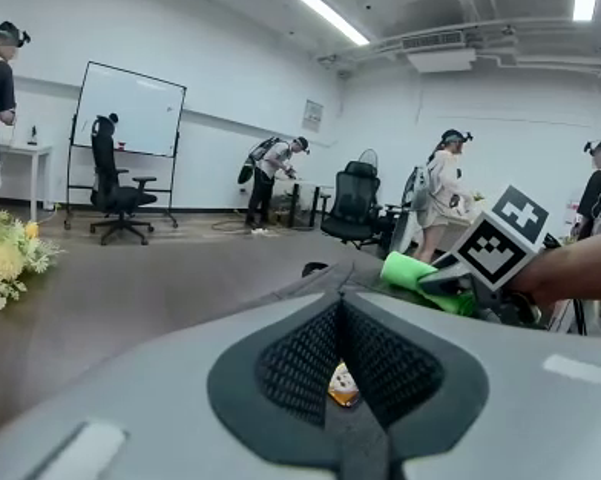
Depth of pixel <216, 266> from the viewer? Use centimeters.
54.4 cm or so.
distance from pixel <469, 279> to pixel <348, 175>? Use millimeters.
About 2424 mm, straight-line.
